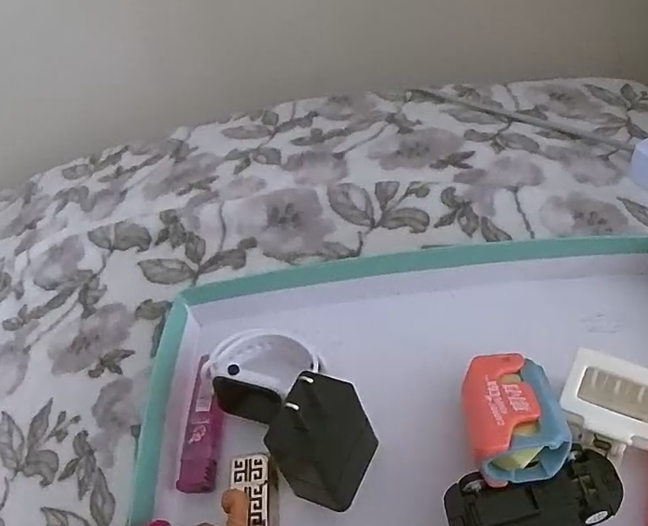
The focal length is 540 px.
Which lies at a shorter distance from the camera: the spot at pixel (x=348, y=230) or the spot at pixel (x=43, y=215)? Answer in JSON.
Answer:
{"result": "spot at pixel (x=348, y=230)"}
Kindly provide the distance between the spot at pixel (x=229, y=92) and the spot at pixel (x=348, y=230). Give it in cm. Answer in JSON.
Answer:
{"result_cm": 30.0}
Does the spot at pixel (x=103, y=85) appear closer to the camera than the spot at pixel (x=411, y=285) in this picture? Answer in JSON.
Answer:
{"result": false}
